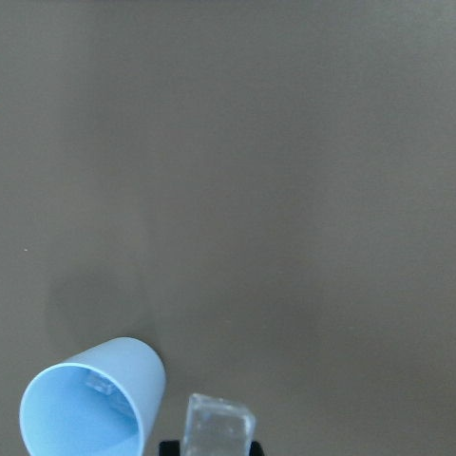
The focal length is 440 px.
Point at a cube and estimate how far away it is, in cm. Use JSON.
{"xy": [218, 427], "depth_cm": 15.8}
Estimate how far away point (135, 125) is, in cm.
31.7
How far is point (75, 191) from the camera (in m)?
0.333
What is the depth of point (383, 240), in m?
0.279
